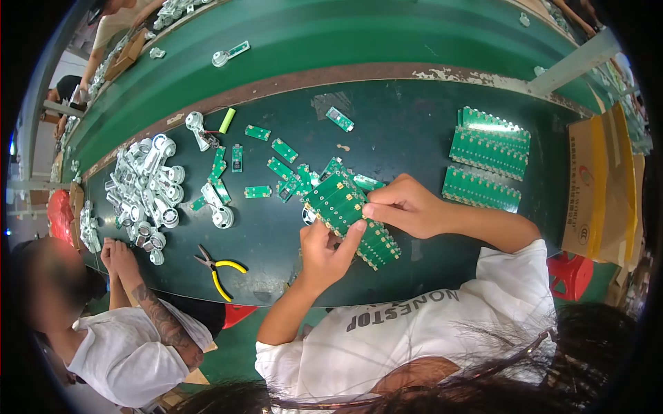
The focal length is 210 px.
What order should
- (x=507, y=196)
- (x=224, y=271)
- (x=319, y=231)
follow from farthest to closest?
(x=224, y=271) > (x=507, y=196) > (x=319, y=231)

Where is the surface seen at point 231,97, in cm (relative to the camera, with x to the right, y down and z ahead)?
(-20.4, -21.1, 35.3)

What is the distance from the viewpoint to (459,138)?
294mm

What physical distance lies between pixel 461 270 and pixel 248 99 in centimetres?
51.0

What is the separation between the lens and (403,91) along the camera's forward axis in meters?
0.324

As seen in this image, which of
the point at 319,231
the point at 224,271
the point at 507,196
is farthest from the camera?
the point at 224,271

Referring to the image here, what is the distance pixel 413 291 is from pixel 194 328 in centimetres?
64.5

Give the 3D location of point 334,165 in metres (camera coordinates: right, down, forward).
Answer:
(0.001, -0.061, 0.336)

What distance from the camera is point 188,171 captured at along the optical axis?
370 millimetres

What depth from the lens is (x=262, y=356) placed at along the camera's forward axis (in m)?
0.293

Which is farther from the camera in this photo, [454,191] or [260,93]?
[260,93]

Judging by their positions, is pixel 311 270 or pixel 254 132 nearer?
pixel 311 270

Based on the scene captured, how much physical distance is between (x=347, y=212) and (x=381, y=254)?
0.350ft

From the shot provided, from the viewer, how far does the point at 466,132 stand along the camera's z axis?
0.954 feet

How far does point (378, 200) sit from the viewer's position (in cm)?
23.0

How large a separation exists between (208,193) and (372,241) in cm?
31.0

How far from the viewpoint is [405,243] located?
0.336m

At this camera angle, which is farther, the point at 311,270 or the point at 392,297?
the point at 392,297

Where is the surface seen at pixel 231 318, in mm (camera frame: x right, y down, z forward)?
(-408, 462, 691)

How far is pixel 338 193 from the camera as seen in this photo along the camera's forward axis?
0.708 feet

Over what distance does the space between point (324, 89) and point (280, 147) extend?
130 mm

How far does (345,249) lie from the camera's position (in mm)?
242

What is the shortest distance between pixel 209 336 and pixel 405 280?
2.118 feet
